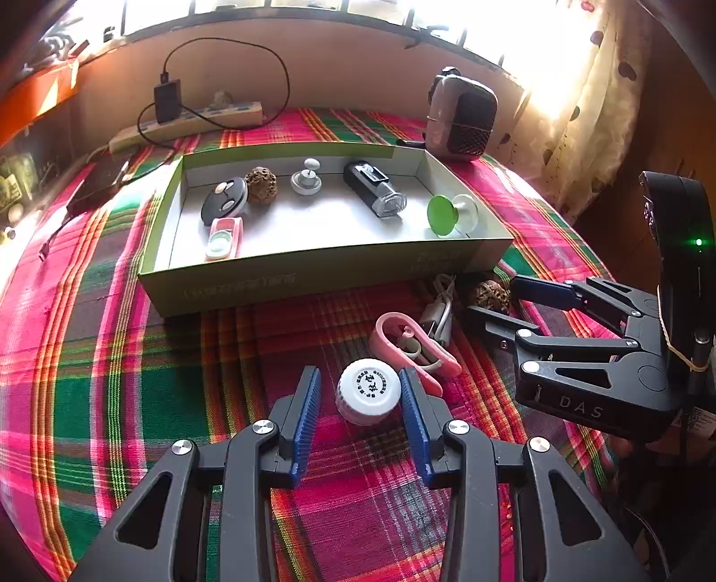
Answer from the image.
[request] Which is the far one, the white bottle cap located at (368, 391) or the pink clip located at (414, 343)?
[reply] I'd go with the pink clip.
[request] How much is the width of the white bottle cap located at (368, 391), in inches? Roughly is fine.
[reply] Looks like 1 inch.
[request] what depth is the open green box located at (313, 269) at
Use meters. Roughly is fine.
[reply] The open green box located at (313, 269) sits about 0.14 meters away.
